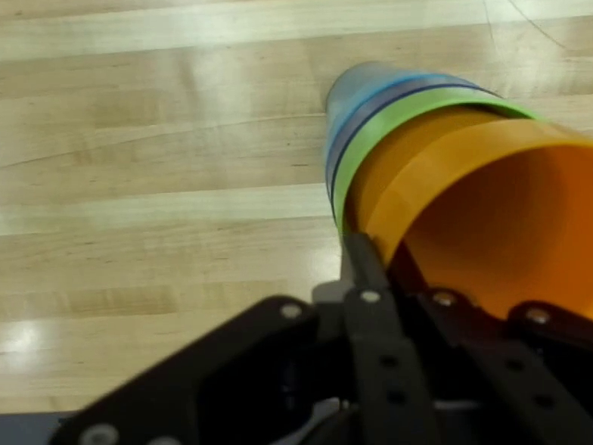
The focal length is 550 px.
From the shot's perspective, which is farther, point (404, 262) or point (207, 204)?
point (207, 204)

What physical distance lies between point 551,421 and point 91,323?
43.9cm

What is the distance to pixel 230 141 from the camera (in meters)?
0.41

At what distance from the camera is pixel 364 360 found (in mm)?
97

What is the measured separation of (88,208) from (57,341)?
129mm

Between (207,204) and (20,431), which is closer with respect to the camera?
(207,204)

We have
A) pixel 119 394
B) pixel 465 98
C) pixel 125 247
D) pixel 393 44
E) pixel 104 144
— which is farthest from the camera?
pixel 125 247

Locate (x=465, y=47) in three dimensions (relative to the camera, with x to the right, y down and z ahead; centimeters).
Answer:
(11.5, -12.0, 38.2)

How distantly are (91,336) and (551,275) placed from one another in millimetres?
380

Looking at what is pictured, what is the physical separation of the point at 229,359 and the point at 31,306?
0.42m

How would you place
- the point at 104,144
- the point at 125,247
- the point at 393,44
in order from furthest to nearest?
the point at 125,247, the point at 104,144, the point at 393,44

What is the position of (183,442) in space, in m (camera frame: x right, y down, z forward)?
(-0.017, 0.033, 0.084)

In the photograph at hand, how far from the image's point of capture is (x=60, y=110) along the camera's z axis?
397mm

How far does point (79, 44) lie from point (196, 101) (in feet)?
0.29

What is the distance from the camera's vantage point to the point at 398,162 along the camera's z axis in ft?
0.60

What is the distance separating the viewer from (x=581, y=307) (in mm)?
204

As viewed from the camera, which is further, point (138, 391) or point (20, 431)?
point (20, 431)

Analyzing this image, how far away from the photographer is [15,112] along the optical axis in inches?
15.65

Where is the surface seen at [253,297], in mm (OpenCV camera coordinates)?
(-35, 62, 456)

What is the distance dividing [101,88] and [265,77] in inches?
4.62

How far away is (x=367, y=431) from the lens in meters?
0.08

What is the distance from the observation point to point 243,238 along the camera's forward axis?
43.5cm

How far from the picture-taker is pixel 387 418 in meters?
0.08
